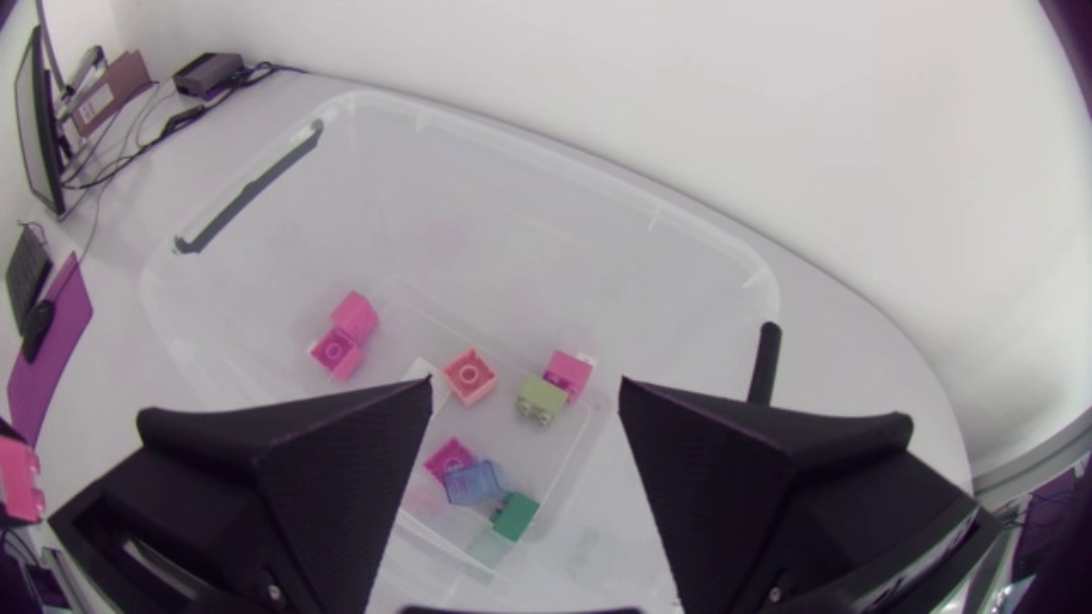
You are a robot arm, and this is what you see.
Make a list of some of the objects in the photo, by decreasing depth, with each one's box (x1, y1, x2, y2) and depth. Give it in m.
- pink toy block: [331, 292, 377, 345]; 0.285 m
- pink toy block: [442, 348, 498, 406]; 0.282 m
- pink toy block: [309, 326, 363, 380]; 0.281 m
- pink toy block: [543, 351, 592, 403]; 0.279 m
- light green toy block: [515, 375, 566, 426]; 0.263 m
- clear plastic bin: [142, 90, 778, 571]; 0.251 m
- pink toy block: [425, 437, 476, 483]; 0.242 m
- blue translucent toy block: [444, 460, 503, 507]; 0.221 m

